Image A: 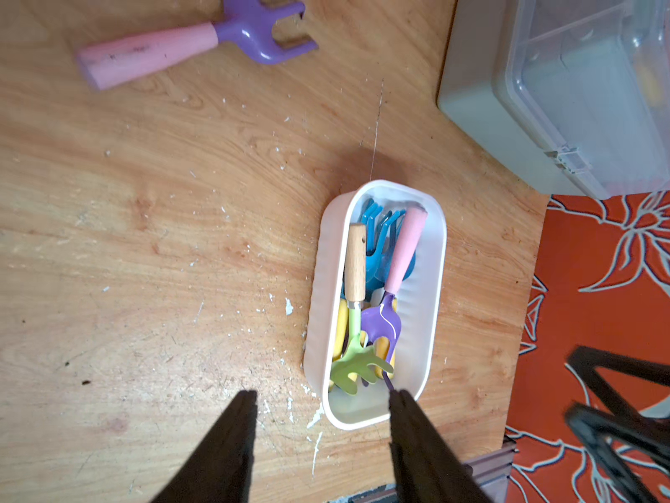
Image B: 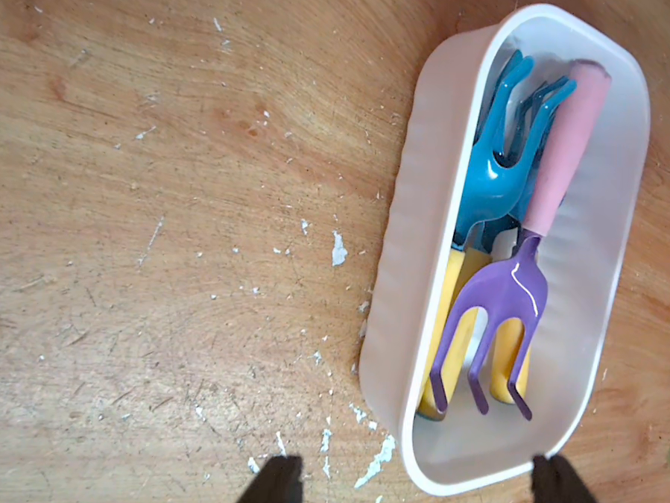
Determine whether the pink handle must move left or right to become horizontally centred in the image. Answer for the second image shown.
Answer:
left
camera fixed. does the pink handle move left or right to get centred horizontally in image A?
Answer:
right
